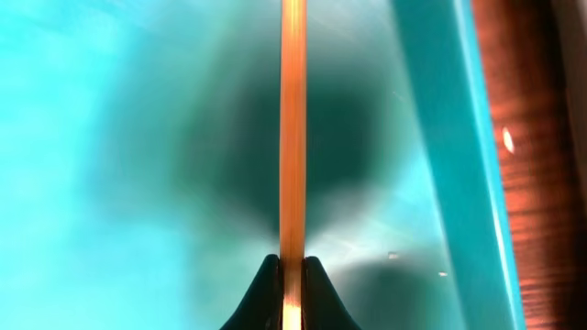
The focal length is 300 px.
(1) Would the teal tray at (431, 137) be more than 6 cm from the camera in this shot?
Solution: yes
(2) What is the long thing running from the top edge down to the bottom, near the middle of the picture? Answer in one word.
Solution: stick
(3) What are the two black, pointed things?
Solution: The gripper's fingertips
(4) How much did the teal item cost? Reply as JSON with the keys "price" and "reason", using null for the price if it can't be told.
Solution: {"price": null, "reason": "The photo doesn't show what it cost."}
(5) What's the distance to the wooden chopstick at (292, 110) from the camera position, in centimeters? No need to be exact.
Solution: 9
